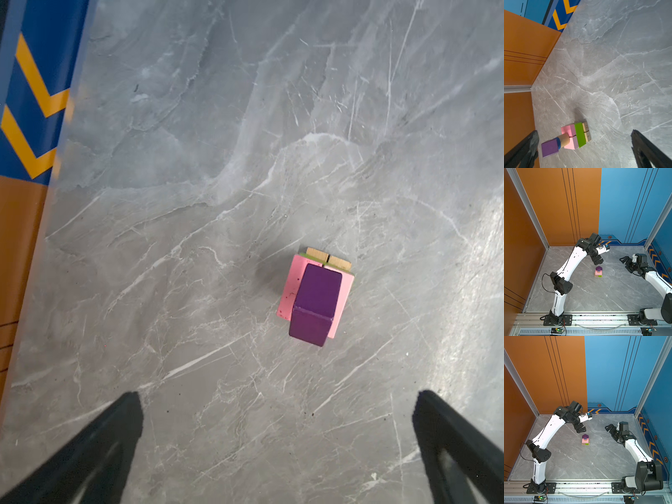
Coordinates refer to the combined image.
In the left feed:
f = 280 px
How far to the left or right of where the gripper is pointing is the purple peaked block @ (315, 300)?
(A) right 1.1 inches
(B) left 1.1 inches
A
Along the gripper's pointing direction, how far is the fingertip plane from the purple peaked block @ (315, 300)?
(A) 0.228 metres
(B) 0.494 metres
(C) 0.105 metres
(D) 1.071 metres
C
